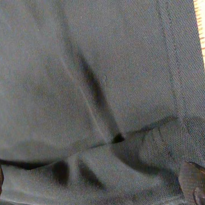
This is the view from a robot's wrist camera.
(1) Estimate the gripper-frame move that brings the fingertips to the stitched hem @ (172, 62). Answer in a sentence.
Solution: The end effector reaches the stitched hem @ (172, 62) with its fingertips after moving 0.048 m right, 0.045 m up and 0.044 m forward.
